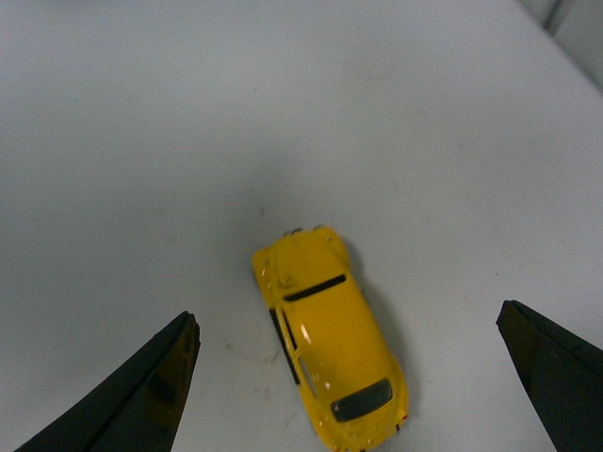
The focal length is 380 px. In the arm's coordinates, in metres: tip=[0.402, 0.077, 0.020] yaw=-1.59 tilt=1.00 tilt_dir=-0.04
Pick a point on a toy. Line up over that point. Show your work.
Toy: at (349, 377)
Going straight down, the gripper lands at: (311, 358)
Gap right in the picture ≈ 0.017 m
Gap up in the picture ≈ -0.008 m
Picture right, in the arm's axes = (cos(yaw), sin(yaw)) = (cos(-1.59), sin(-1.59)) = (-0.019, -1.000)
Picture up, in the arm's axes = (-sin(yaw), cos(yaw)) = (1.000, -0.019)
Move = gap right * picture right + gap up * picture up = 0.017 * (-0.019, -1.000) + (-0.008) * (1.000, -0.019) = (-0.008, -0.017) m
Target = tip + move = (0.402, 0.077) + (-0.008, -0.017) = (0.394, 0.060) m
Distance to move = sqrt((-0.008)^2 + (-0.017)^2) = 0.019 m
Lined up already (within 0.02 m)? 0.019 < 0.02, so yes
